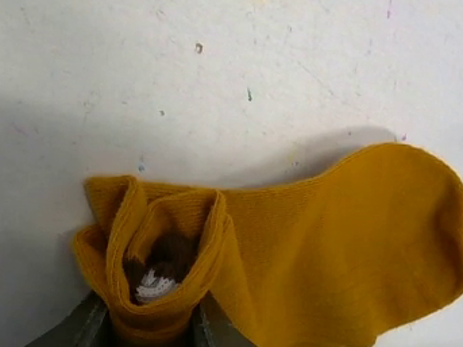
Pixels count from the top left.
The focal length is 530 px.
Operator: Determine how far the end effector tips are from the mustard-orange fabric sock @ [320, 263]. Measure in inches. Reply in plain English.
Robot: Close to 3.0 in.
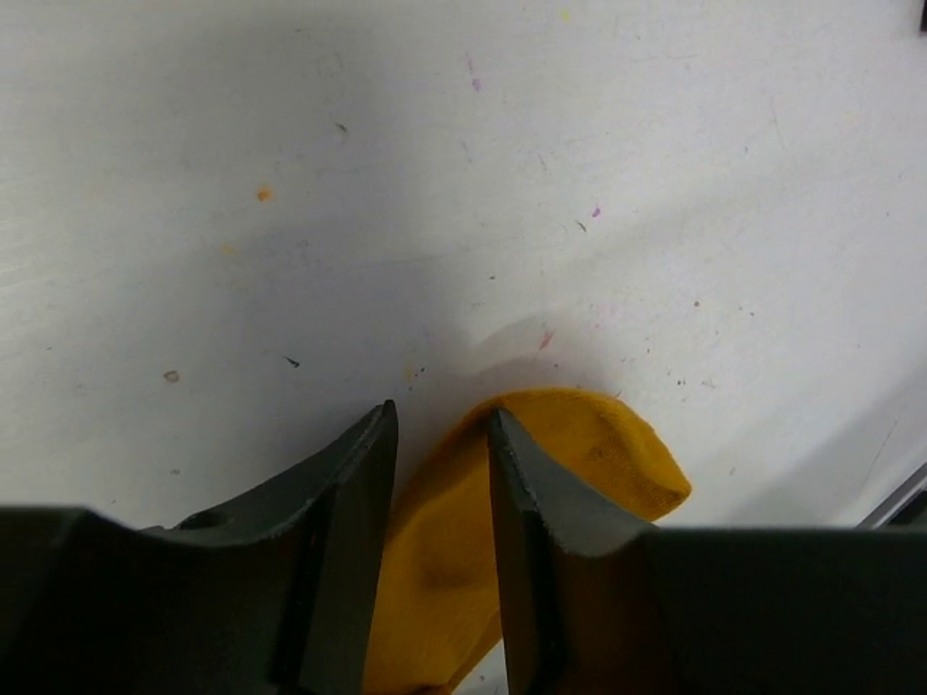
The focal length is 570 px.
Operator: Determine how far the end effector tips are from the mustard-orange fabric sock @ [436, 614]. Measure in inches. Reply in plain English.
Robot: Close to 2.6 in.
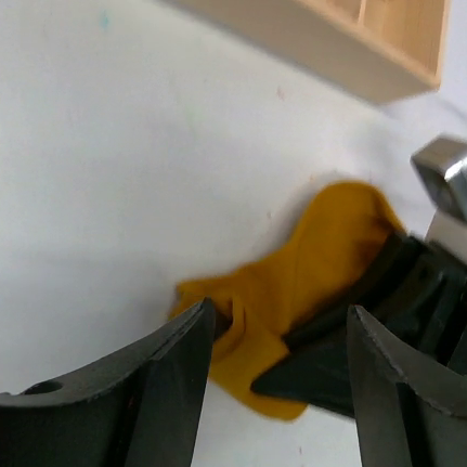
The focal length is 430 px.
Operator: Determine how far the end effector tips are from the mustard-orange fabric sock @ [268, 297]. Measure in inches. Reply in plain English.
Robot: Close to 4.0 in.
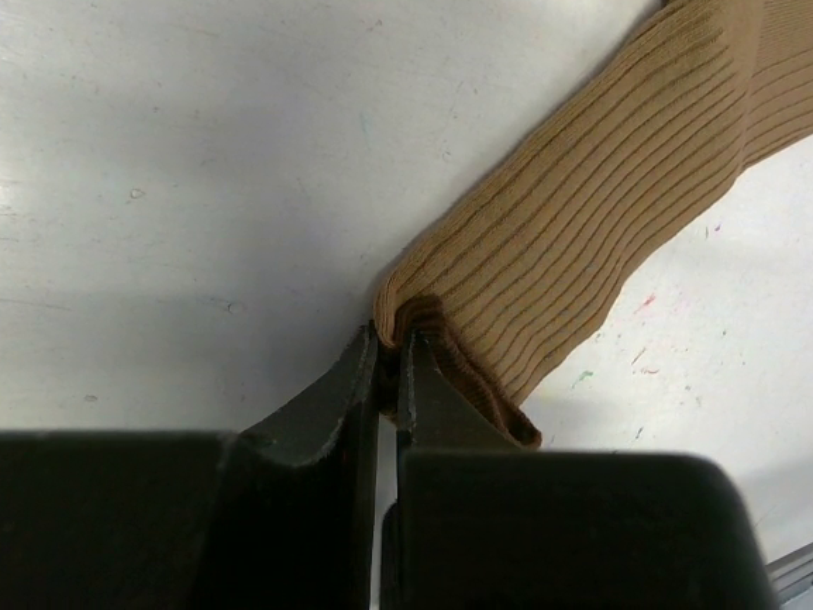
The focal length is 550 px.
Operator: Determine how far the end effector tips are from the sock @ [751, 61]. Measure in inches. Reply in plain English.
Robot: Close to 5.8 in.
